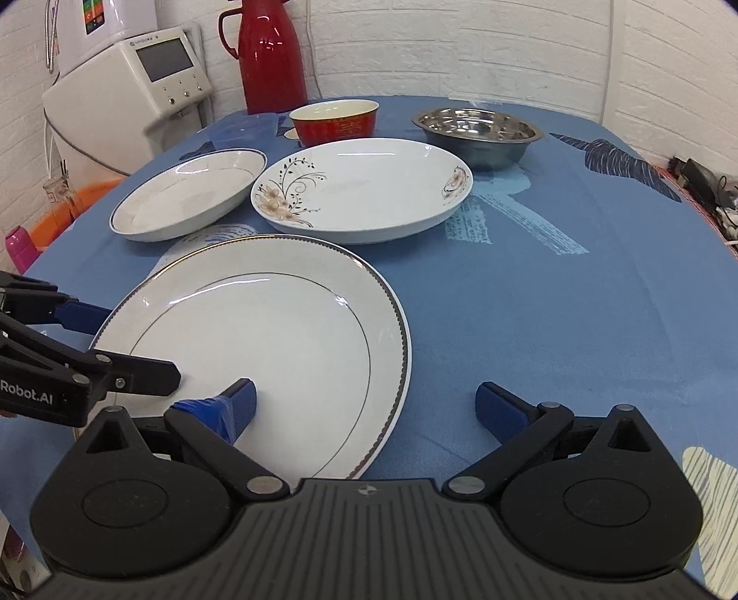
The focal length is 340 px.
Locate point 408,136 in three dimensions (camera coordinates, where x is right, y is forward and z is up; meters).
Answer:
(0.053, 0.424, 0.220)

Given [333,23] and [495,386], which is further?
[333,23]

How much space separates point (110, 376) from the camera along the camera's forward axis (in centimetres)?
11.5

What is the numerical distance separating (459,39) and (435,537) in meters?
0.797

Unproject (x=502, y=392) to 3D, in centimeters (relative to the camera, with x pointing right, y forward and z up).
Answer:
(5.0, 11.7, -3.4)

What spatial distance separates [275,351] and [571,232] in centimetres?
24.5

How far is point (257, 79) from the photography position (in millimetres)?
582

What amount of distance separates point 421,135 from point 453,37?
0.367 meters

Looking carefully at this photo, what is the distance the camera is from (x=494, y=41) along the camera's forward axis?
537 mm

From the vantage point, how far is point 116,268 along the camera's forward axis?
257mm

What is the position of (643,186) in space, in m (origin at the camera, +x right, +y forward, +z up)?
(0.361, 0.326, 0.150)

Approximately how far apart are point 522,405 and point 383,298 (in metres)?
0.087

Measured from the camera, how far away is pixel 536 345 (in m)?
0.173

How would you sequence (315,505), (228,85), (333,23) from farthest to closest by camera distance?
(228,85) > (333,23) > (315,505)

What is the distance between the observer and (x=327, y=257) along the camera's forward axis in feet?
0.641

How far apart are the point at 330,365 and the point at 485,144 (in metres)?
0.252

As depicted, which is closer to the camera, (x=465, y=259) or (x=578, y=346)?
(x=578, y=346)

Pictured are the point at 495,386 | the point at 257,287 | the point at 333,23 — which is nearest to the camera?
the point at 495,386

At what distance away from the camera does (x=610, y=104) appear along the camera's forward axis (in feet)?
1.782

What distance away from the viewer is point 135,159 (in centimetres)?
61.7

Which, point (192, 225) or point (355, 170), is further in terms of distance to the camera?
point (355, 170)

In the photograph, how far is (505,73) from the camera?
1.905 feet

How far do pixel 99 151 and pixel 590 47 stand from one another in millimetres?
1172
